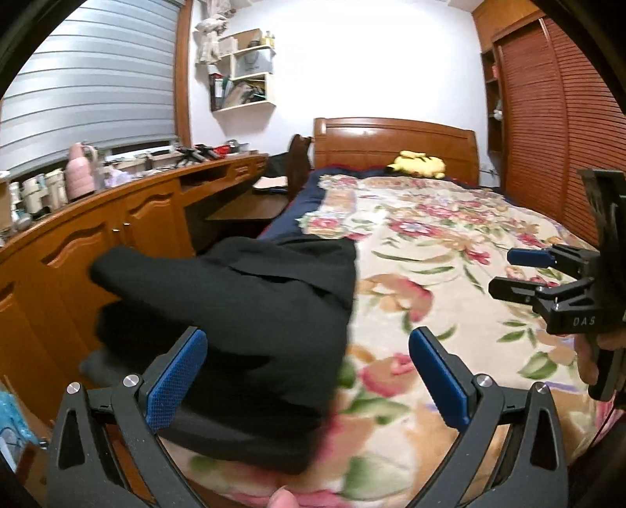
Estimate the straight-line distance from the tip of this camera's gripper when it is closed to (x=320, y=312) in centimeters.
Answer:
8.1

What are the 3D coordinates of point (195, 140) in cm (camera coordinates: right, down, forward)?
(-81.8, -90.4, 147.8)

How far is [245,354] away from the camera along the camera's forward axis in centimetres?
14.3

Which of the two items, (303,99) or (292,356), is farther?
(303,99)

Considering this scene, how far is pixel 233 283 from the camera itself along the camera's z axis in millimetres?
194

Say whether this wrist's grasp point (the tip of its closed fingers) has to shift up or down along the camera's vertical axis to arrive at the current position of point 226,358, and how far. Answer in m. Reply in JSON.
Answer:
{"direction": "down", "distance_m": 0.027}

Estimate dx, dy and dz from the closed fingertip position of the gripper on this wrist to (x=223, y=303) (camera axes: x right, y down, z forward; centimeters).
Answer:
(-5.9, -0.6, 3.5)

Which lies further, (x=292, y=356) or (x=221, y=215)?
(x=221, y=215)

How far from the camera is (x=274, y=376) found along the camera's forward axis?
0.14m

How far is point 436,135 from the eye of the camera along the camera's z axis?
150.8 centimetres

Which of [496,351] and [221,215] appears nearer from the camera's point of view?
[496,351]

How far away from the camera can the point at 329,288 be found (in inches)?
9.61

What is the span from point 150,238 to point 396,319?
821 millimetres

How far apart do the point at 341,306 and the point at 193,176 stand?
3.704 feet

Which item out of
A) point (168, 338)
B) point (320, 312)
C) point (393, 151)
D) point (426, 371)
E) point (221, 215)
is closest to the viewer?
point (426, 371)

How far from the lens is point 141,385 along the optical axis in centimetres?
6.0

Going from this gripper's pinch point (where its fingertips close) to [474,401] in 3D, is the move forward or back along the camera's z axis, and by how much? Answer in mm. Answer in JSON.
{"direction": "back", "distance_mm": 77}

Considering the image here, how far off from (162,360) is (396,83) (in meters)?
2.17

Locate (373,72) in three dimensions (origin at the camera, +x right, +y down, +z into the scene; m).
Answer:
(0.537, -1.544, 1.442)

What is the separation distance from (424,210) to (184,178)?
42.67 inches

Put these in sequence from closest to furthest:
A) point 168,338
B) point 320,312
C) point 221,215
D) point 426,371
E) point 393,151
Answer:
point 426,371
point 168,338
point 320,312
point 221,215
point 393,151

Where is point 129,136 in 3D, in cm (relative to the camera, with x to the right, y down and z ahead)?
(-99.2, -71.3, 94.0)

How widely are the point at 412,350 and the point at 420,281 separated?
1.224 ft

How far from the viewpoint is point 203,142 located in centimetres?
158.5

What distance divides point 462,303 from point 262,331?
368 mm

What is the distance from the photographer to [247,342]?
0.491ft

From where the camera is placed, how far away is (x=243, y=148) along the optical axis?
186.6 centimetres
